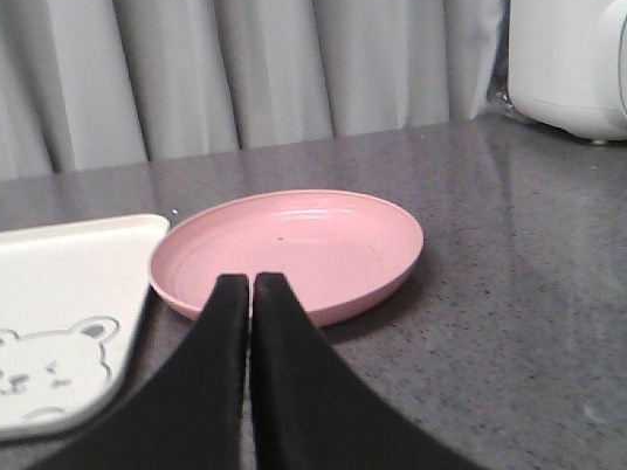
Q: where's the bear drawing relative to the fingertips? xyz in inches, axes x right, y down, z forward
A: (-5.6, 3.7, 9.1)
